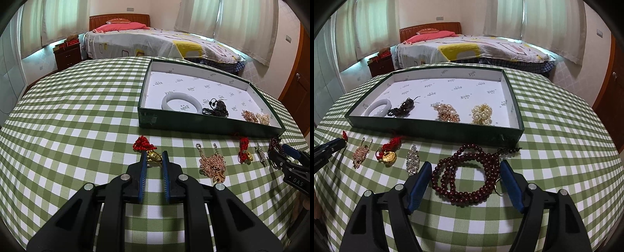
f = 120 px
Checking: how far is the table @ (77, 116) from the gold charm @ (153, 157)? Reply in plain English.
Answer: The vector from the table @ (77, 116) to the gold charm @ (153, 157) has a length of 14.3 centimetres.
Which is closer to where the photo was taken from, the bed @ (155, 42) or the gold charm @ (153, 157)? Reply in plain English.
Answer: Of the two, the bed @ (155, 42) and the gold charm @ (153, 157), the one nearest the camera is the gold charm.
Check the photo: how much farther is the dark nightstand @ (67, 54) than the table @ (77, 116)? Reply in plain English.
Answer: The depth of the dark nightstand @ (67, 54) exceeds that of the table @ (77, 116) by 106.3 centimetres.
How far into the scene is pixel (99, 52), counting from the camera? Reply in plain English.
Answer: Pixel (99, 52) appears at a camera distance of 104.9 centimetres.
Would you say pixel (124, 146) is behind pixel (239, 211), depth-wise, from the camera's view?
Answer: yes
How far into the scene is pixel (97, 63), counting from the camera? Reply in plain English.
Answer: Pixel (97, 63) appears at a camera distance of 33.6 centimetres.
